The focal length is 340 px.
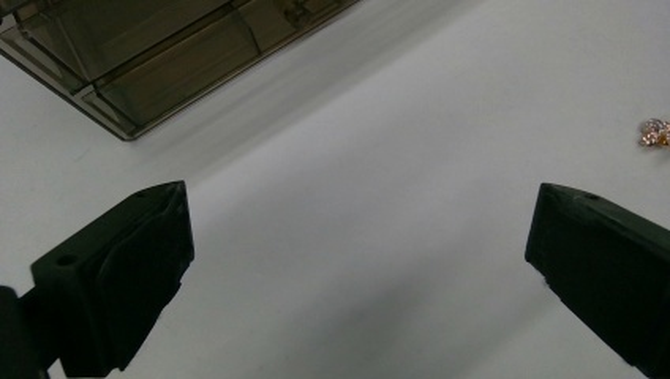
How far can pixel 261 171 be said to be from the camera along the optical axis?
0.521 ft

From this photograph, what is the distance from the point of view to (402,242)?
0.14 meters

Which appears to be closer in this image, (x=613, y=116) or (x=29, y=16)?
(x=29, y=16)

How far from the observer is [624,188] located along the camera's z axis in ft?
0.46

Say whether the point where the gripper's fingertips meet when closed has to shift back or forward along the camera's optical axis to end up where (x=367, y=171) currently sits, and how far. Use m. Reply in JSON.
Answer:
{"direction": "forward", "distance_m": 0.042}

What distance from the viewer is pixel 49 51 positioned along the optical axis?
0.12 meters

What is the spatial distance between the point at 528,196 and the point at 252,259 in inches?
4.67

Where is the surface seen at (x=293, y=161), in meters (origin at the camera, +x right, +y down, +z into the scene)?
(-0.019, -0.013, 0.159)

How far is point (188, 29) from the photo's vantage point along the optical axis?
14.7 cm

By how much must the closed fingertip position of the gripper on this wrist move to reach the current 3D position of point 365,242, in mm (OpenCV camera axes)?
(3, 20, 31)

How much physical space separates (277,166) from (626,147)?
0.15 metres

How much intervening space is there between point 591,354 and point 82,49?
0.714 ft

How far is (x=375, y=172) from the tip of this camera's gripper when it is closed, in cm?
4.3

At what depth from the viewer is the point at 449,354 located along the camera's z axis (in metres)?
0.12

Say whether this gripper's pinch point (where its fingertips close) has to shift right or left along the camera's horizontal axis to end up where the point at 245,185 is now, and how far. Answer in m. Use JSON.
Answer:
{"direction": "left", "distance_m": 0.051}

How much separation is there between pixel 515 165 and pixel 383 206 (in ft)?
0.20

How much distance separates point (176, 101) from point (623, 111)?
0.685 feet

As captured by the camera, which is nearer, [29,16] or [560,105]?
[29,16]

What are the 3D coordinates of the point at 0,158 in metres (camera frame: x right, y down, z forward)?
(-0.173, -0.016, 0.176)

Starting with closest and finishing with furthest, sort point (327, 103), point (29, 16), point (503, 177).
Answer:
point (29, 16)
point (503, 177)
point (327, 103)

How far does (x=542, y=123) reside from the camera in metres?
0.15

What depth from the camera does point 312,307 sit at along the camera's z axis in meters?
0.14

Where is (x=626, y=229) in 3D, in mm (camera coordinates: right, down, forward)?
(56, 8, 65)

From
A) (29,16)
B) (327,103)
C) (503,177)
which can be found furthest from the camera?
(327,103)

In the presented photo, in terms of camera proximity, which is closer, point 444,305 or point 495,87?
point 444,305

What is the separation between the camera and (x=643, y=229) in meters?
0.07

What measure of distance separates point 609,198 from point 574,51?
0.246 ft
